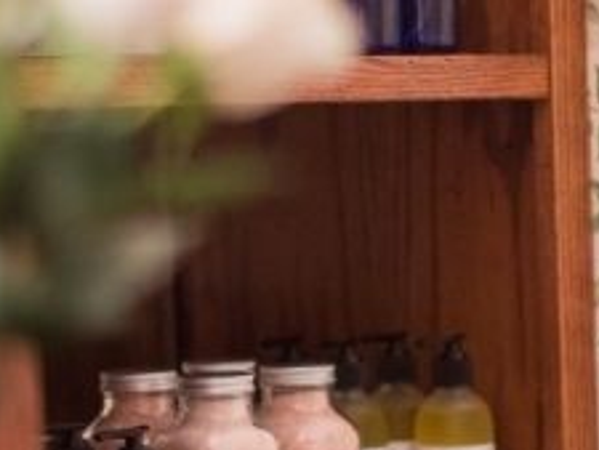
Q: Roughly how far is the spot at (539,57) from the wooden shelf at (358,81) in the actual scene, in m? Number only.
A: 0.19
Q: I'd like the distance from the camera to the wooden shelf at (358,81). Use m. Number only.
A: 2.40
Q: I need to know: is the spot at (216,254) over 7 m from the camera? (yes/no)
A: no
